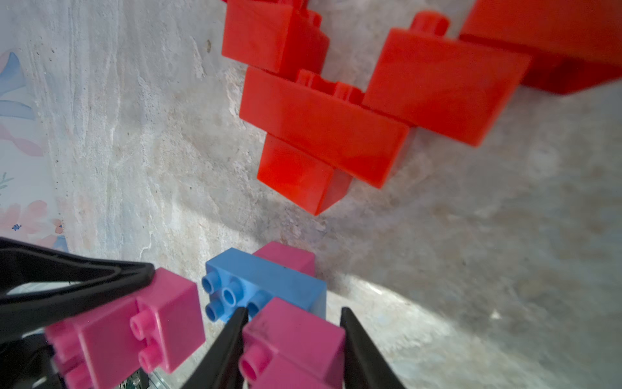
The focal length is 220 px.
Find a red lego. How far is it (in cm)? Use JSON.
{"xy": [443, 84], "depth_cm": 5.5}
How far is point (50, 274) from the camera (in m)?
0.103
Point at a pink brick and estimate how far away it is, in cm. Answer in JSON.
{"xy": [286, 333], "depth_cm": 7.7}
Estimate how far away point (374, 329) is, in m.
0.114
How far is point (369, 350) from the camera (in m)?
0.070
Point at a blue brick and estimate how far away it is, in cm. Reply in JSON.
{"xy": [243, 280], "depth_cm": 10.4}
